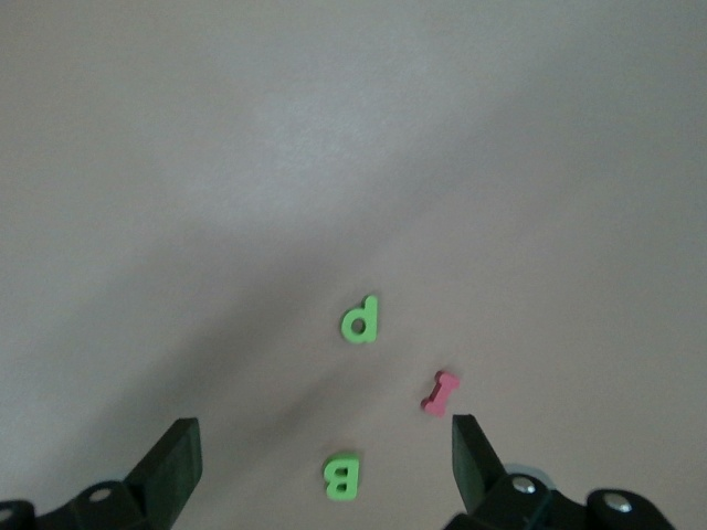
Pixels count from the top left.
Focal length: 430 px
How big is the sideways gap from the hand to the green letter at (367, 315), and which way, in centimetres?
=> Right 2.0 centimetres.
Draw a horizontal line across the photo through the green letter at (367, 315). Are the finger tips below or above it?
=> Below.
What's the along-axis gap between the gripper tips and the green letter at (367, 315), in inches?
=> 5.1 inches.
